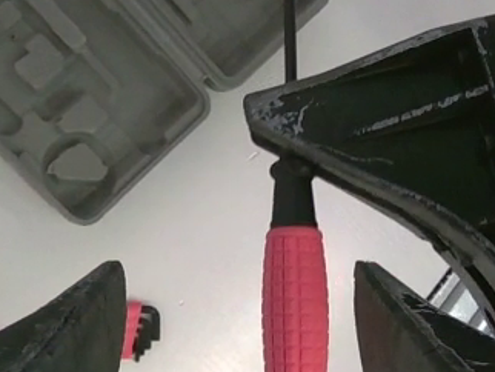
How big is the gap between the gripper tips and the screwdriver at [295, 285]?
Answer:
4.6 centimeters
To center the gripper on the grey case at [69, 0], go left or right?
Answer:
left
Distance the end effector must still advance to draw even with the grey case at [69, 0]?
Answer:
25.9 centimeters
